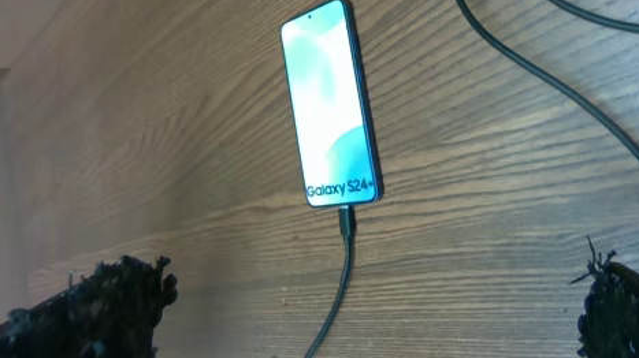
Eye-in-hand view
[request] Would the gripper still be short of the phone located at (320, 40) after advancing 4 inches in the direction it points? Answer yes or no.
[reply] Yes
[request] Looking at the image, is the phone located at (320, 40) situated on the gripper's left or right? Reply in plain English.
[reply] The lateral correction needed for the phone located at (320, 40) is to the left.
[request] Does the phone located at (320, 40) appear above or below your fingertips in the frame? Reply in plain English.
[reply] The phone located at (320, 40) appears above the fingertips in the frame.
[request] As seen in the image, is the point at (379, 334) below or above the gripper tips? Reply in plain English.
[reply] The point at (379, 334) appears below the gripper tips in the image.
